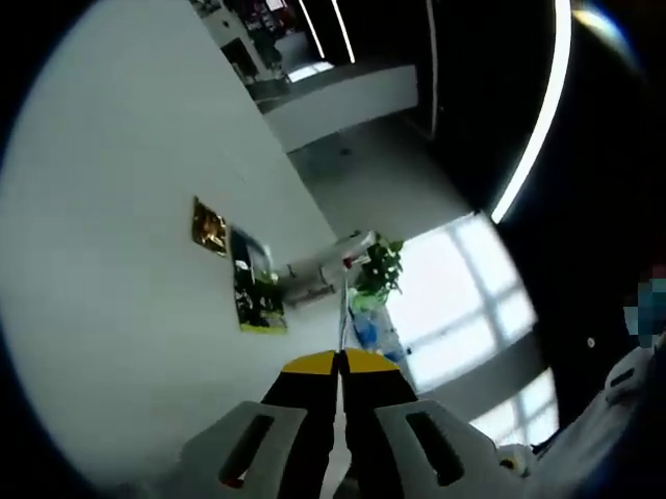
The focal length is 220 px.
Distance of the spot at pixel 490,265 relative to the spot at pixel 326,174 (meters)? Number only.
2.63
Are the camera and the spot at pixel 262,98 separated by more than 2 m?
nope
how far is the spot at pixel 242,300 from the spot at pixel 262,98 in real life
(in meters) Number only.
1.75
